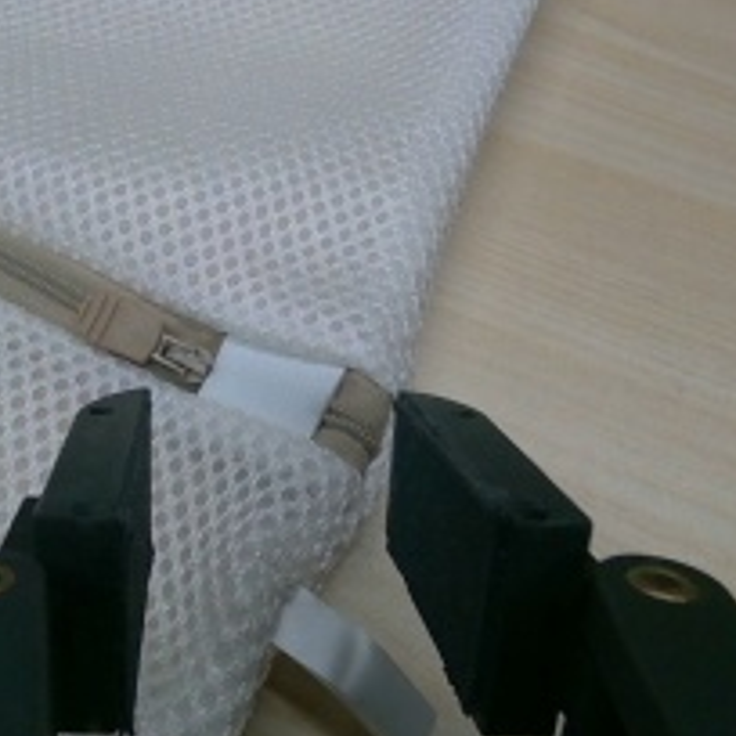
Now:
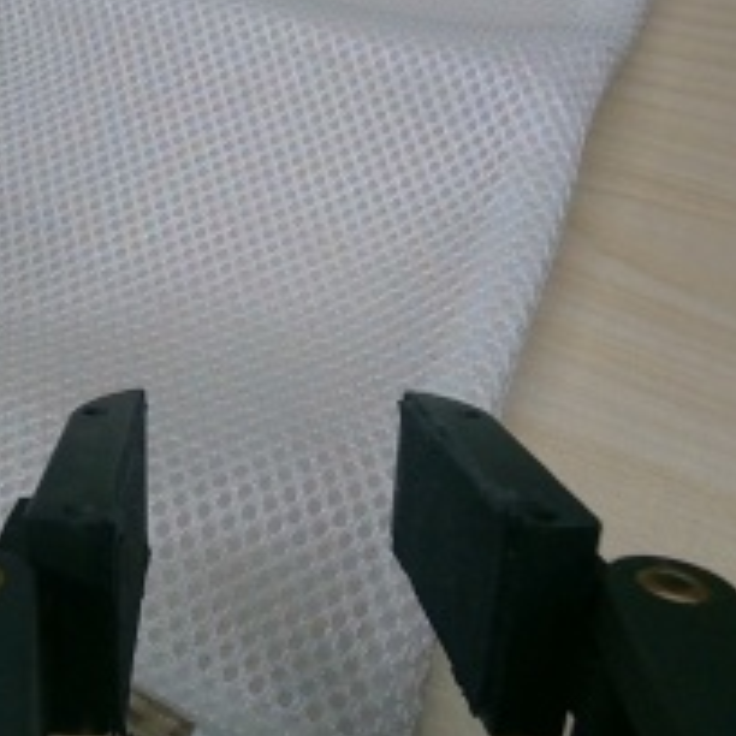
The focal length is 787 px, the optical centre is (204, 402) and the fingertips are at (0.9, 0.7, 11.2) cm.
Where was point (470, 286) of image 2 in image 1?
[455, 42]
